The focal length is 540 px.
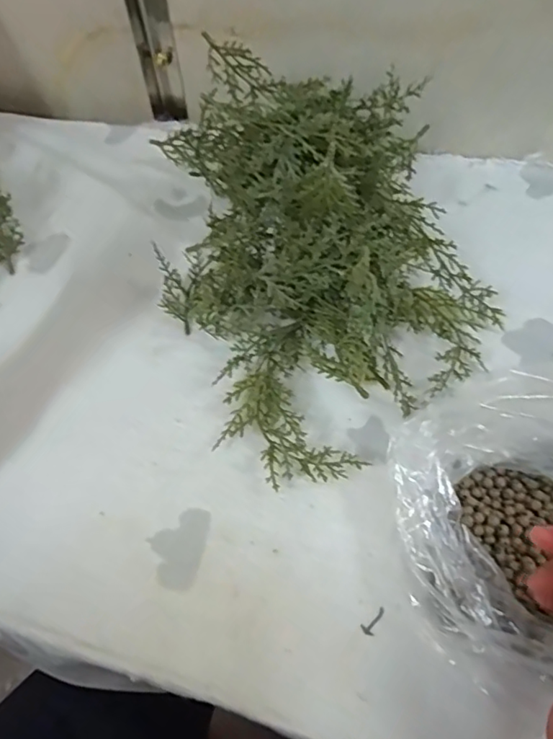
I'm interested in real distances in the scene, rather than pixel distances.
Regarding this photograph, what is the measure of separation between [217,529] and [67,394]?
0.17m

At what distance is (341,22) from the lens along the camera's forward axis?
0.49m

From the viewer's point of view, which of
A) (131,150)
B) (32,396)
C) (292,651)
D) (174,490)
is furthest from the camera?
(131,150)

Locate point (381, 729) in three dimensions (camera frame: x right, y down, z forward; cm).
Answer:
(6.0, 20.4, 30.2)

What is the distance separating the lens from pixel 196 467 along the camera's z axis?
1.313 feet

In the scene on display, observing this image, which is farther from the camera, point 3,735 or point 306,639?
point 3,735

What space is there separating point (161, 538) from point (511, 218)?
0.43m

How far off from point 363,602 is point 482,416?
14.4 centimetres

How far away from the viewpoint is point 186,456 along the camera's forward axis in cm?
40.6

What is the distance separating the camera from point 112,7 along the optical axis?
1.782 feet

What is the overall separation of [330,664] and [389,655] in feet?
0.12

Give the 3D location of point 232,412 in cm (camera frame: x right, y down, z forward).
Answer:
(-3.3, 3.3, 41.3)

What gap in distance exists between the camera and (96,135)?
0.63 metres

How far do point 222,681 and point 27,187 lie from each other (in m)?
0.52

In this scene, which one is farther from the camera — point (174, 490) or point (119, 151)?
point (119, 151)

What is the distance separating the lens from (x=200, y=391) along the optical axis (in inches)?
17.11

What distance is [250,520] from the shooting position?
1.237ft

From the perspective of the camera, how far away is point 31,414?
1.414 ft

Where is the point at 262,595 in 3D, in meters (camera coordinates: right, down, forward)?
(-0.009, 0.148, 0.352)

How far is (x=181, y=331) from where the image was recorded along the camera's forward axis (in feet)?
1.53

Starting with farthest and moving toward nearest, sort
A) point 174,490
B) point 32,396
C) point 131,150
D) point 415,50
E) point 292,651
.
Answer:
1. point 131,150
2. point 415,50
3. point 32,396
4. point 174,490
5. point 292,651

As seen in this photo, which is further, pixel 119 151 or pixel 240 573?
pixel 119 151

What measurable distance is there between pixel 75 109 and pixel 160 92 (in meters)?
0.12
